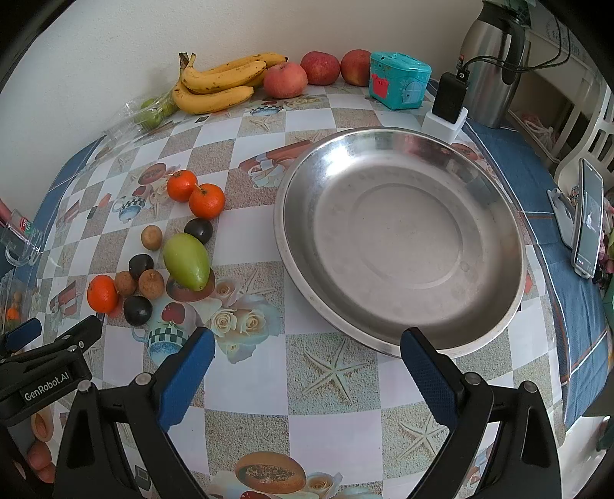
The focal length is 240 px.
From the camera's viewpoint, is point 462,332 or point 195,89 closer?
point 462,332

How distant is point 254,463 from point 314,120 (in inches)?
14.88

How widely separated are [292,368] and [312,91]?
41.1 cm

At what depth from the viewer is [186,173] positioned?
0.22m

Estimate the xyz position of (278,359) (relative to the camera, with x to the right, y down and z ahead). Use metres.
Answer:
(-0.020, 0.070, 0.161)

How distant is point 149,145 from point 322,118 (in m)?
0.29

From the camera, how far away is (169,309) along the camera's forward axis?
0.18 m

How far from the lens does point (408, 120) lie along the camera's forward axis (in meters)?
0.28

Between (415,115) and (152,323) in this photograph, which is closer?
(152,323)

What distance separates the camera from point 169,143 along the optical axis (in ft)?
0.96

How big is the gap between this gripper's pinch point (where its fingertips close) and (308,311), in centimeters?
4.6

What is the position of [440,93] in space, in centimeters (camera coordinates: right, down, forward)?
(17.4, -21.9, 20.7)

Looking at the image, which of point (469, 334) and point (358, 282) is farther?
point (358, 282)

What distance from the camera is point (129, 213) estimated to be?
0.793 feet

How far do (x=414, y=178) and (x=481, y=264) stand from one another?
11.5cm

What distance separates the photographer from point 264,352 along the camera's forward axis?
0.536 ft

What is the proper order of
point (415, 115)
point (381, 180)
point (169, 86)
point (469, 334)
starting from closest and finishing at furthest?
1. point (469, 334)
2. point (381, 180)
3. point (415, 115)
4. point (169, 86)

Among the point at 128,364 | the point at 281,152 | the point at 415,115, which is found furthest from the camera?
the point at 415,115

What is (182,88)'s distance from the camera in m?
0.30

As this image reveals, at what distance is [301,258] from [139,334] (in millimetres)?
167

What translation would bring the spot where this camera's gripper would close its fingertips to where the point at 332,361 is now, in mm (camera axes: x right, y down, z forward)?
(18, 33, 29)

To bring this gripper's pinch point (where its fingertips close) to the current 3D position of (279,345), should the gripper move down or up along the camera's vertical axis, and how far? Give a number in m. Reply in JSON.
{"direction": "down", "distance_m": 0.023}

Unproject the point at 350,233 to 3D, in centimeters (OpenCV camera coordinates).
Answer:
(3.9, -2.6, 20.1)

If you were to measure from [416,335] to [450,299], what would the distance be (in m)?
0.10

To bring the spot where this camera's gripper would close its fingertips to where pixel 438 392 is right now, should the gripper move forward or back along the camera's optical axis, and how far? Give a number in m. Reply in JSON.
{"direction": "back", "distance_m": 0.062}

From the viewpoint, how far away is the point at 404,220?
0.20 meters

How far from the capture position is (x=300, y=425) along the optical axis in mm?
138
